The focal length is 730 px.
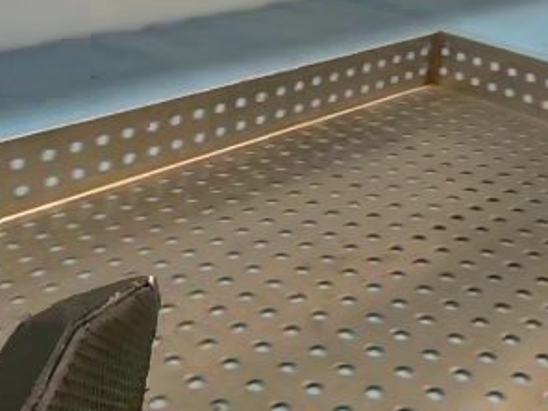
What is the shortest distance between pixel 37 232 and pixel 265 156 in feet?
0.430

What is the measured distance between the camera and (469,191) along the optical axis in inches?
14.92

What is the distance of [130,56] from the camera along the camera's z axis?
1.834ft

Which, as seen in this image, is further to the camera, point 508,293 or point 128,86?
point 128,86

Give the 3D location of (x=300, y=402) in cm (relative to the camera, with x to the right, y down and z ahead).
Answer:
(0.9, 6.6, 24.6)

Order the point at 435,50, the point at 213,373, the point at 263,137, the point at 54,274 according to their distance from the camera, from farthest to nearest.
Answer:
the point at 435,50, the point at 263,137, the point at 54,274, the point at 213,373

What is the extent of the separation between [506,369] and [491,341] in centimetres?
1.5

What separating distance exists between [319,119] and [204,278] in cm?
18.5

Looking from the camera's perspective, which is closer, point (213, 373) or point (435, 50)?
point (213, 373)

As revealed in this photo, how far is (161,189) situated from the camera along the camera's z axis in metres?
0.378

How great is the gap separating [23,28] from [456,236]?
1.340 feet

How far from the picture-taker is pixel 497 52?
1.554 feet

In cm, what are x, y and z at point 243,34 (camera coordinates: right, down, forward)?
(-2.5, -14.3, 61.1)

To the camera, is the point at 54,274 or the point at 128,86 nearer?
the point at 54,274

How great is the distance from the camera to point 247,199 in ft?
1.214

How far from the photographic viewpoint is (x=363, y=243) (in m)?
0.333

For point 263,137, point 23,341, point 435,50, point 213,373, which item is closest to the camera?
point 23,341

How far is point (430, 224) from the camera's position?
0.348m

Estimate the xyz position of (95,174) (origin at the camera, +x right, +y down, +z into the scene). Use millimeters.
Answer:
(-90, -16, 381)

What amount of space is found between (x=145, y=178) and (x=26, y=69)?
198mm

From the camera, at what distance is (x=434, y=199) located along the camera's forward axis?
1.215 feet

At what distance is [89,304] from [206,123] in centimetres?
33.3

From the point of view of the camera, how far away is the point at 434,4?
70.9 centimetres
